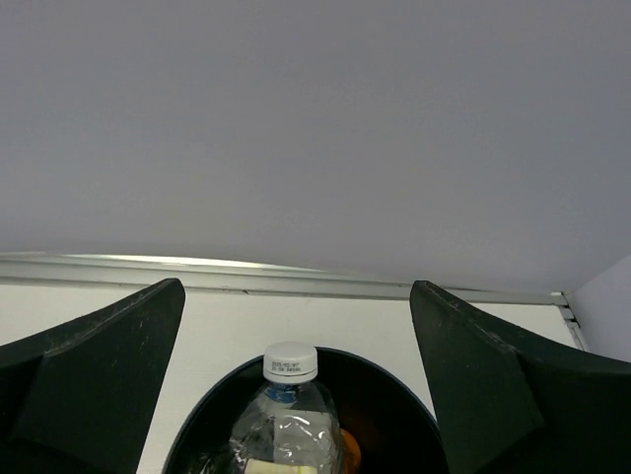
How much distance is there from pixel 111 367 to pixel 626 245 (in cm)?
80.9

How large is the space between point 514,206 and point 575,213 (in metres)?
0.11

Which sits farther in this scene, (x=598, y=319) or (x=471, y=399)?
(x=598, y=319)

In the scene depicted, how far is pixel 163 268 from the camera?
2.065ft

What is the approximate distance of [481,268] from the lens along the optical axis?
0.69 metres

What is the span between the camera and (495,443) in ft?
0.27

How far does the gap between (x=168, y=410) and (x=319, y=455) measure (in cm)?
31.7

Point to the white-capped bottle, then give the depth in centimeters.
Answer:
[286, 415], 27.6 centimeters

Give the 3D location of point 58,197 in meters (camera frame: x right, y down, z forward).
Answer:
(-0.325, -0.058, 0.491)

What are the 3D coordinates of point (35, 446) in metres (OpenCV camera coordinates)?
(-0.052, 0.038, 0.072)

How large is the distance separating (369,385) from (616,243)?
1.860 ft

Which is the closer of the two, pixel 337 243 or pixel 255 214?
pixel 255 214

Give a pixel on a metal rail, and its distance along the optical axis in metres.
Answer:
[296, 276], 0.674 metres

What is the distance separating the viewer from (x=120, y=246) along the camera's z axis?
58.2 centimetres

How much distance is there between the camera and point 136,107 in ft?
1.29

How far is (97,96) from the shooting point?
1.246 feet

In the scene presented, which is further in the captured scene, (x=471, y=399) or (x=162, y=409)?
(x=162, y=409)

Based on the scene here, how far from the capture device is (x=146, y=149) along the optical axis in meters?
0.44

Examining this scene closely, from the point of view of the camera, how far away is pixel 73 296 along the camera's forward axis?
578mm
